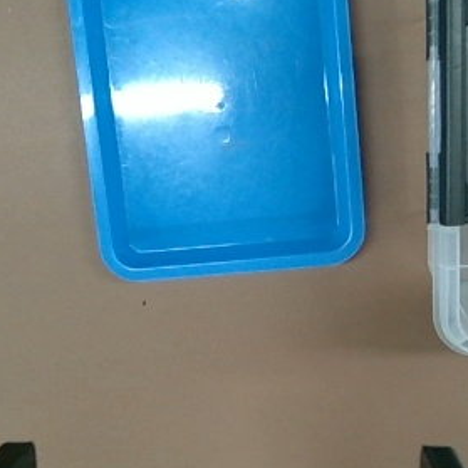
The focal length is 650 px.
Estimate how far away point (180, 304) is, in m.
0.677
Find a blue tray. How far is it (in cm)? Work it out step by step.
Position in the image: (208, 29)
Edge pixels: (82, 112), (353, 85)
Size in pixels = sqrt((353 - 82)^2 + (112 - 85)^2) = 272 px
Actual size ≈ 26.2 cm
Distance from the camera = focal length * actual size / size in pixels = 650 * 26.2 / 272 = 62.6 cm
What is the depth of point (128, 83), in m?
0.648
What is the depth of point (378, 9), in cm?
62.7
